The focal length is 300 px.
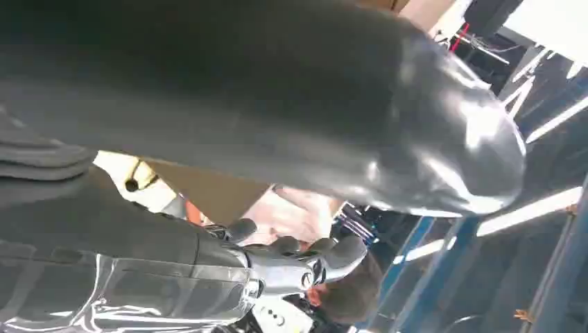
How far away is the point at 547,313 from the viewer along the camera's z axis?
6.692 ft

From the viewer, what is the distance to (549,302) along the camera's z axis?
205.1 centimetres

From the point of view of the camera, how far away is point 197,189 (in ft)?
1.424

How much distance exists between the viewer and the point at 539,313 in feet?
6.733

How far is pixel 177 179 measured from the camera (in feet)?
1.486
